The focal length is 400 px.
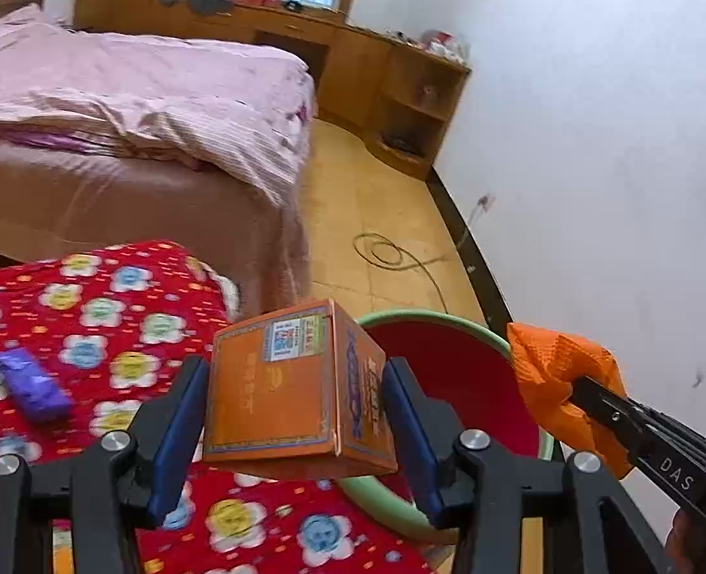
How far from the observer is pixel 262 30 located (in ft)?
8.211

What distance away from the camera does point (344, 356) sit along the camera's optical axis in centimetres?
10.0

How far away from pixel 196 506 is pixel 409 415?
0.667ft

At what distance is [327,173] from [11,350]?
206.0cm

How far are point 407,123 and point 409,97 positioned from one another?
0.658 feet

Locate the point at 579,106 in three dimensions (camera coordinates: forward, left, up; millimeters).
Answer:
(1140, -832, 615)

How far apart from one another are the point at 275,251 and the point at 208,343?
555 mm

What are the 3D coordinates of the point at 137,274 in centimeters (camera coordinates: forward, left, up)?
(35.3, 21.4, 1.1)

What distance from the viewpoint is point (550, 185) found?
1.290 metres

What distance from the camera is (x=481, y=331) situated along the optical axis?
0.421 metres

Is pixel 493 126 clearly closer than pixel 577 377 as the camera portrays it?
No

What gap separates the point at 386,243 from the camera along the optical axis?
173.8 cm

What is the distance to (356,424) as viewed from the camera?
9.4 centimetres

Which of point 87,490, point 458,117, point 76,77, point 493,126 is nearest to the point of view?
point 87,490

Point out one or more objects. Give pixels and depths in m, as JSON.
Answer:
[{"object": "purple wrapper", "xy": [31, 384], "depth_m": 0.203}, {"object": "red flowered cloth", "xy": [99, 313], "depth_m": 0.300}, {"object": "orange cardboard box", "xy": [298, 391], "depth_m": 0.093}, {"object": "pink bed", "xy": [68, 114], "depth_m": 0.679}, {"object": "glove", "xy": [556, 378], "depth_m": 0.196}]

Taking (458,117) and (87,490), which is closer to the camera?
(87,490)

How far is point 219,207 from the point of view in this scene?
2.544 ft

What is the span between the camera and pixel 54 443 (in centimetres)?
20.1
